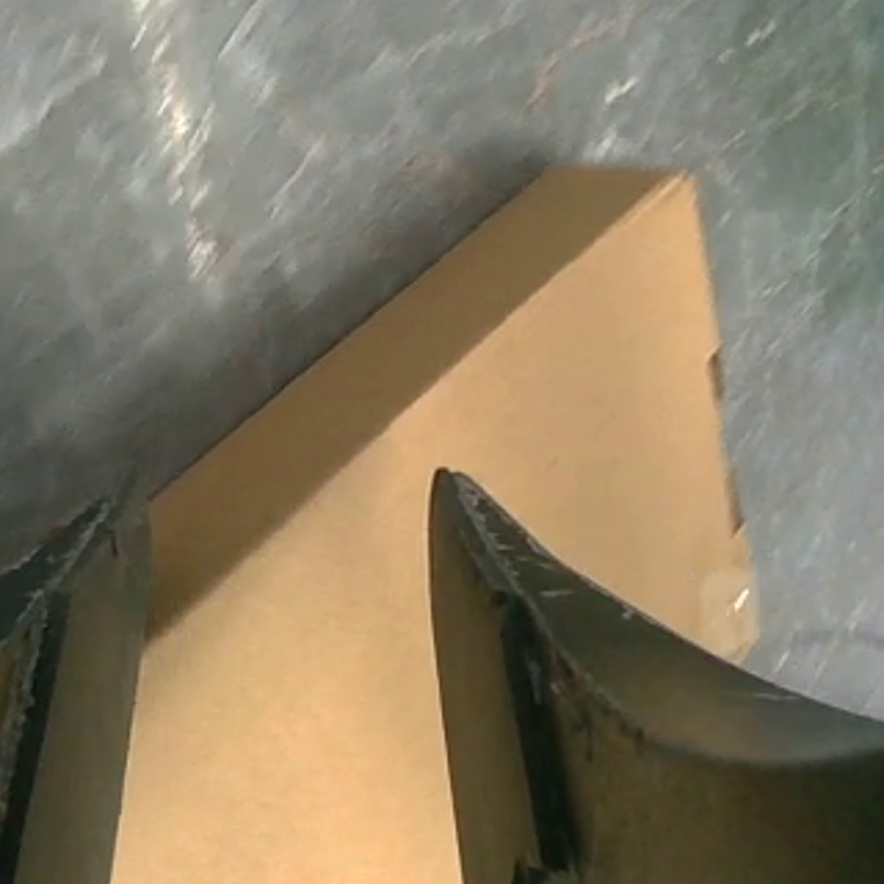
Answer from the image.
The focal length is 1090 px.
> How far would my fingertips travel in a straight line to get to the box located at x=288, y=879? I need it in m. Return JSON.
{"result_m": 0.064}
